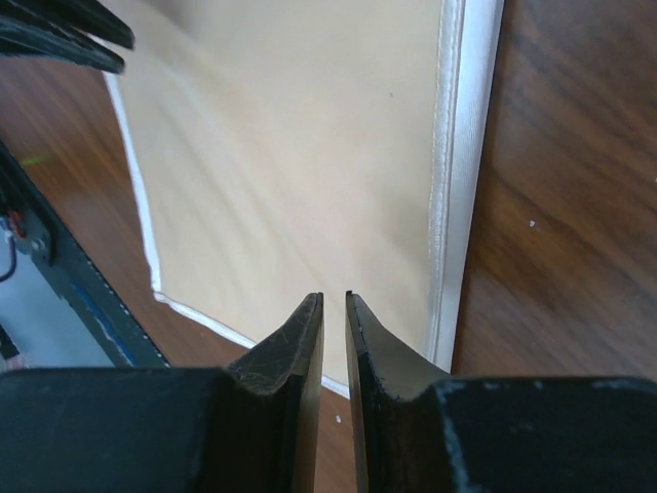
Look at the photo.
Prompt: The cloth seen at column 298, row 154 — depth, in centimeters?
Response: approximately 19.2 cm

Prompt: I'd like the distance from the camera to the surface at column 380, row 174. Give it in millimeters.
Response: approximately 170 mm

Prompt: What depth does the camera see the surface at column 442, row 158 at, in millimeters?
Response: approximately 152 mm

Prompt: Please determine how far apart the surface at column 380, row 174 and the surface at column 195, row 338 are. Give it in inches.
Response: approximately 9.1 in

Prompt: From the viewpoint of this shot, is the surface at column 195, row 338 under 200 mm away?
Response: nope

